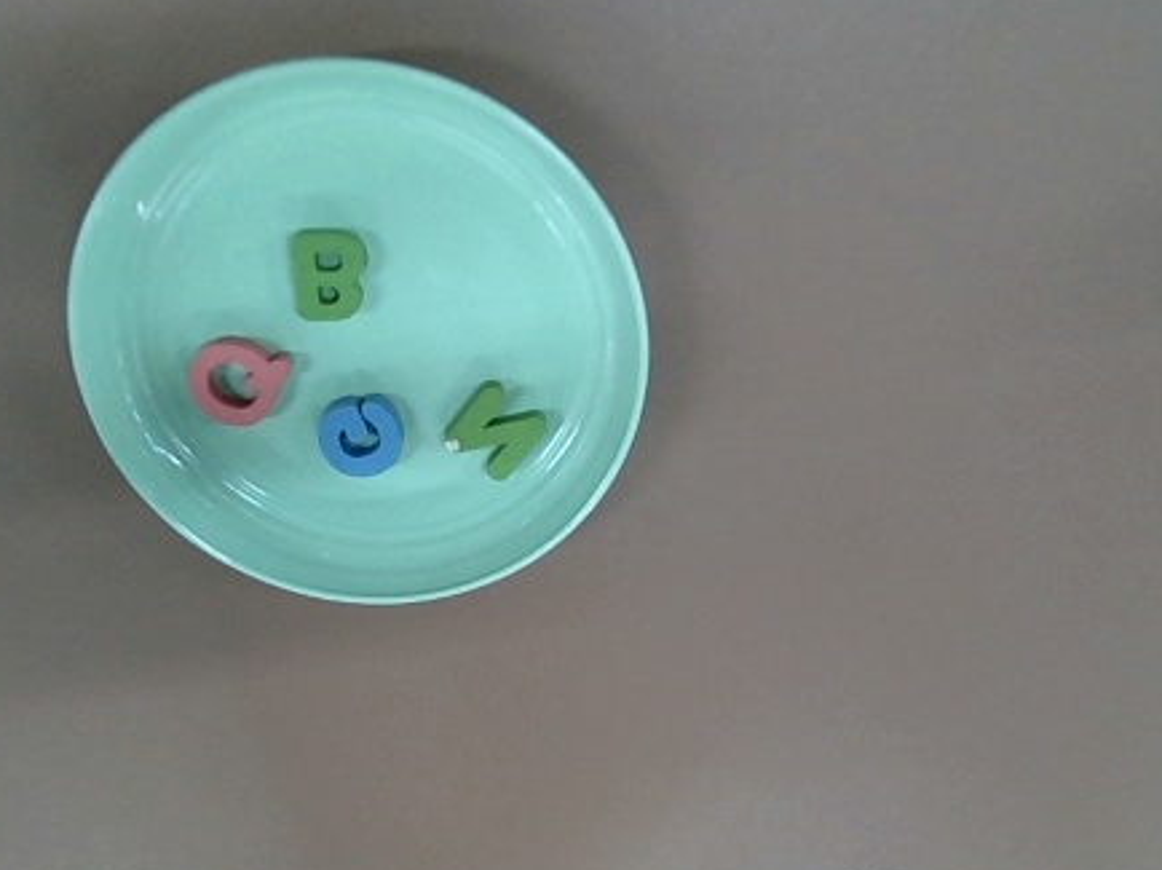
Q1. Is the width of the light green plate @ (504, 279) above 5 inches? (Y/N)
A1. Y.

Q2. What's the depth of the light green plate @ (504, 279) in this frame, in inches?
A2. Approx. 14.6 inches.

